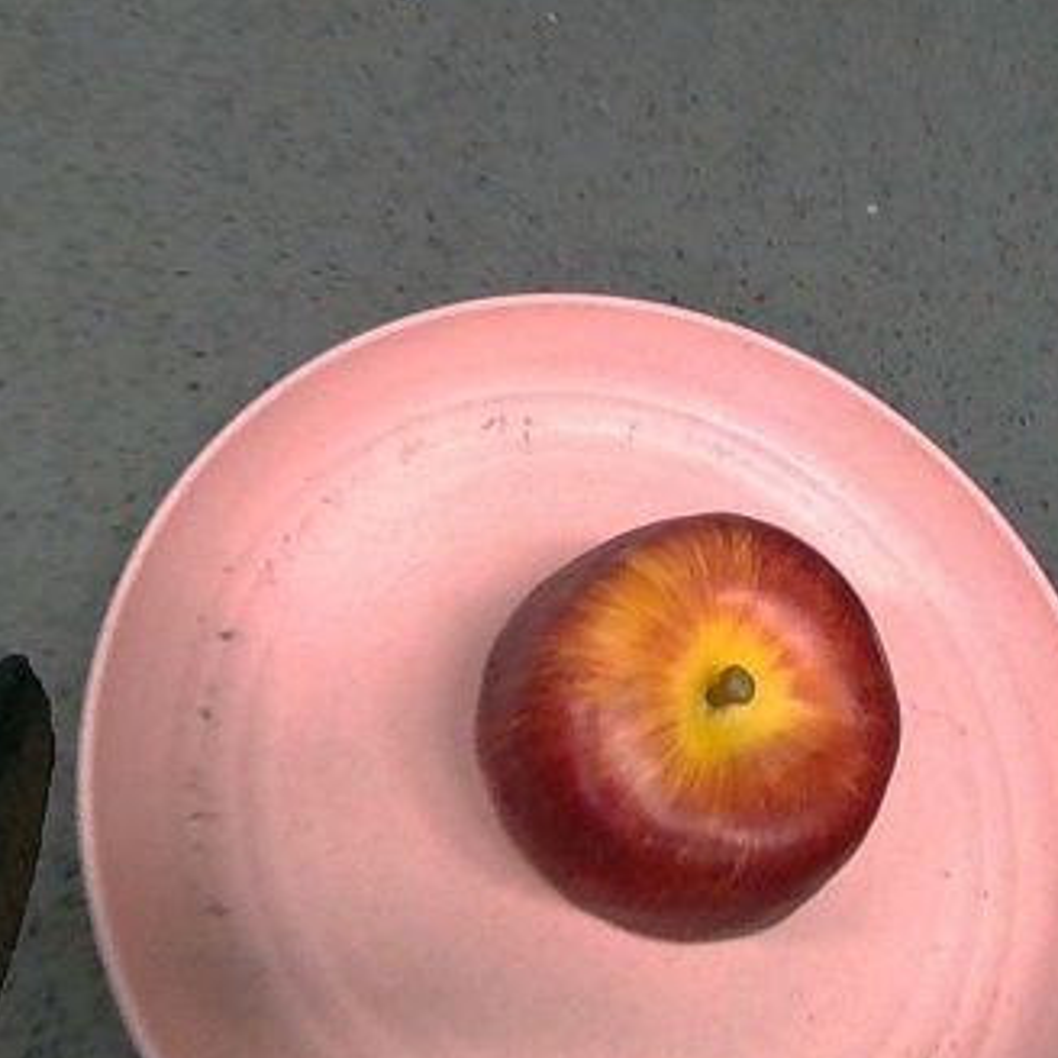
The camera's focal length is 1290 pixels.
The apple at pixel (688, 701) sits twenty-two centimetres from the camera.
The width across the apple at pixel (688, 701) works out to eight centimetres.
